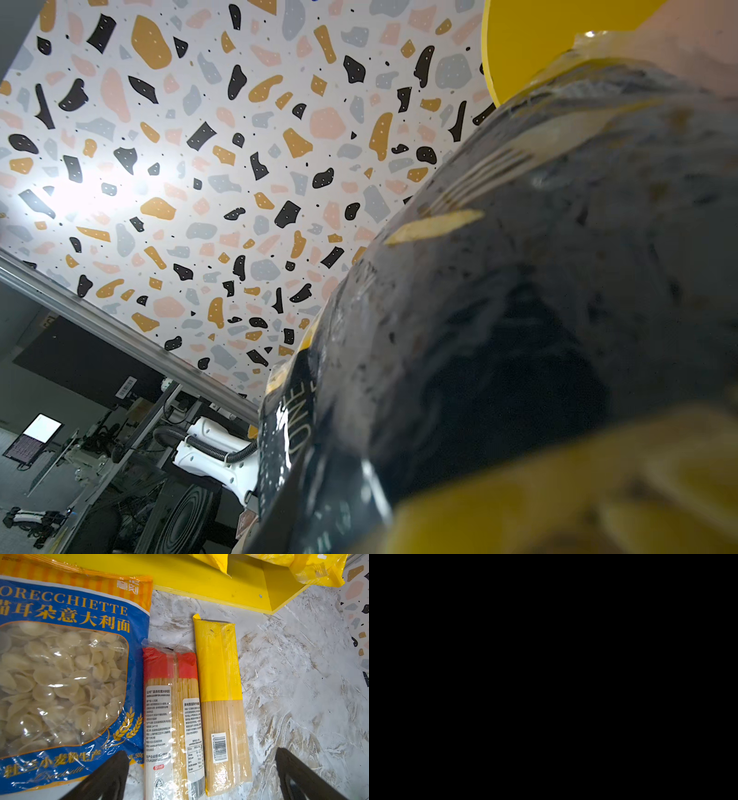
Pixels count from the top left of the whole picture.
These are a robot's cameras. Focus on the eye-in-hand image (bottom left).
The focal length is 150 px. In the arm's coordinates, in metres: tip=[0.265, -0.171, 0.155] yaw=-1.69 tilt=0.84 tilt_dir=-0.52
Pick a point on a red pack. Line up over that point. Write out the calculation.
Red pack: pixel (170, 695)
Going straight down, the gripper lands at: (166, 741)
Gap right in the image ≈ 0.002 m
Gap up in the image ≈ 0.056 m
Image right, in the arm's axes = (cos(yaw), sin(yaw)) = (cos(-1.69), sin(-1.69)) = (-0.119, -0.993)
Image up, in the arm's axes = (-sin(yaw), cos(yaw)) = (0.993, -0.119)
Move = gap right × image right + gap up × image up = 0.002 × (-0.119, -0.993) + 0.056 × (0.993, -0.119) = (0.055, -0.009) m
Target = tip + move = (0.265, -0.171) + (0.055, -0.009) = (0.320, -0.180) m
Length of the move = √(0.055² + (-0.009)²) = 0.056 m
Lined up before the move (within 0.02 m)? 0.056 ≥ 0.02, so no
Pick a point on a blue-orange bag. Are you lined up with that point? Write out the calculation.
Blue-orange bag: pixel (62, 672)
Going straight down, the gripper lands at: (166, 741)
Gap right in the image ≈ -0.118 m
Gap up in the image ≈ 0.072 m
Image right, in the arm's axes = (cos(yaw), sin(yaw)) = (cos(-1.69), sin(-1.69)) = (-0.119, -0.993)
Image up, in the arm's axes = (-sin(yaw), cos(yaw)) = (0.993, -0.119)
Move = gap right × image right + gap up × image up = -0.118 × (-0.119, -0.993) + 0.072 × (0.993, -0.119) = (0.086, 0.109) m
Target = tip + move = (0.265, -0.171) + (0.086, 0.109) = (0.351, -0.062) m
Length of the move = √(0.086² + 0.109²) = 0.139 m
Lined up (within 0.02 m)? 0.139 ≥ 0.02, so no
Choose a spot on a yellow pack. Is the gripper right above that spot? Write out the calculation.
Yellow pack: pixel (219, 672)
Going straight down, the gripper lands at: (166, 741)
Gap right in the image ≈ 0.084 m
Gap up in the image ≈ 0.098 m
Image right, in the arm's axes = (cos(yaw), sin(yaw)) = (cos(-1.69), sin(-1.69)) = (-0.119, -0.993)
Image up, in the arm's axes = (-sin(yaw), cos(yaw)) = (0.993, -0.119)
Move = gap right × image right + gap up × image up = 0.084 × (-0.119, -0.993) + 0.098 × (0.993, -0.119) = (0.087, -0.095) m
Target = tip + move = (0.265, -0.171) + (0.087, -0.095) = (0.352, -0.266) m
Length of the move = √(0.087² + (-0.095)²) = 0.129 m
Lined up (within 0.02 m)? 0.129 ≥ 0.02, so no
